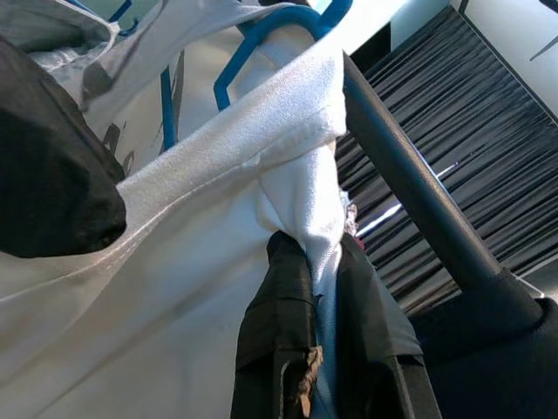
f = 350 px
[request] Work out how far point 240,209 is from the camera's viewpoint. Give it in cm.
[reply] 11.0
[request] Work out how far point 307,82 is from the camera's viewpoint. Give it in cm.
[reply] 9.1
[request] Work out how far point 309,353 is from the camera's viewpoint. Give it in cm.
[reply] 6.2
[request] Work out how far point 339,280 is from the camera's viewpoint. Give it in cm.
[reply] 7.8
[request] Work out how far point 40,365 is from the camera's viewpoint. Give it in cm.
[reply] 14.1
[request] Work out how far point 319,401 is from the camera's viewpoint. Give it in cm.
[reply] 7.0
